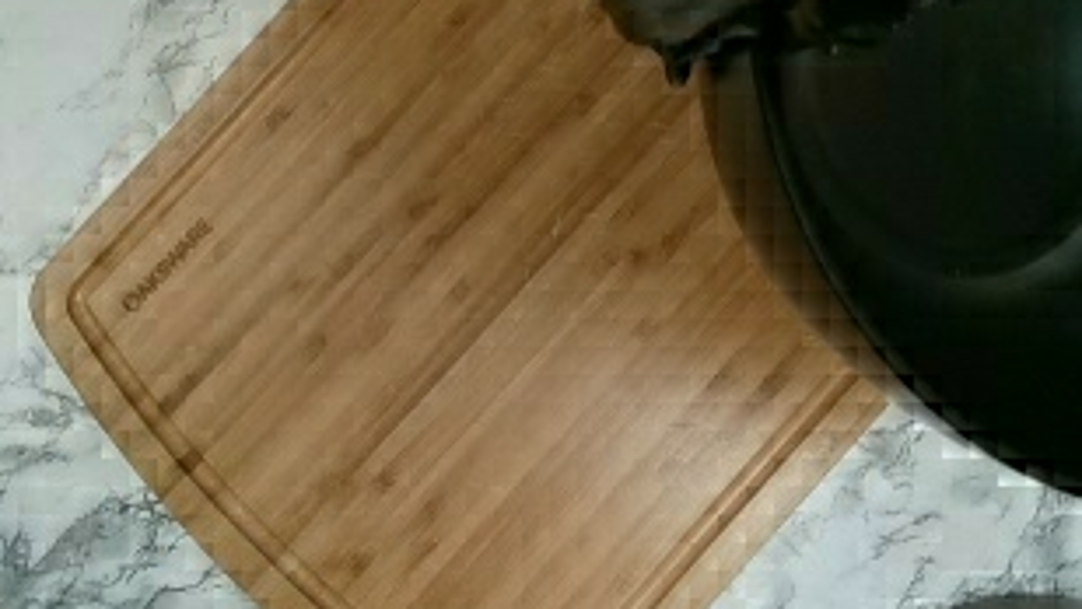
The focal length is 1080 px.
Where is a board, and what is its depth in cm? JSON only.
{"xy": [432, 330], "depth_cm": 44.2}
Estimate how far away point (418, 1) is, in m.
0.464
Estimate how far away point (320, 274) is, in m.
0.450
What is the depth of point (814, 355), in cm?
42.9
